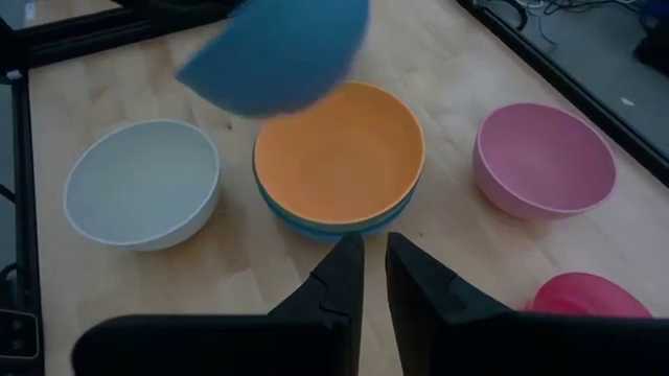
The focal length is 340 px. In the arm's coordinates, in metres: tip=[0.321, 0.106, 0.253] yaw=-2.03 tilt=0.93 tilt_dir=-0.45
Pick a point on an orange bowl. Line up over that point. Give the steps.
Orange bowl: at (341, 157)
Going straight down, the gripper lands at: (351, 352)
Gap right in the picture ≈ -0.009 m
Gap up in the picture ≈ 0.192 m
Picture right, in the arm's axes = (cos(yaw), sin(yaw)) = (cos(-2.03), sin(-2.03)) = (-0.443, -0.896)
Picture up, in the arm's axes = (-sin(yaw), cos(yaw)) = (0.896, -0.443)
Move = gap right × picture right + gap up × picture up = -0.009 × (-0.443, -0.896) + 0.192 × (0.896, -0.443) = (0.176, -0.077) m
Goal = tip + move = (0.321, 0.106) + (0.176, -0.077) = (0.497, 0.029) m
Distance to move = √(0.176² + (-0.077)²) = 0.192 m
Lined up to begin with (within 0.02 m)? 0.192 ≥ 0.02, so no
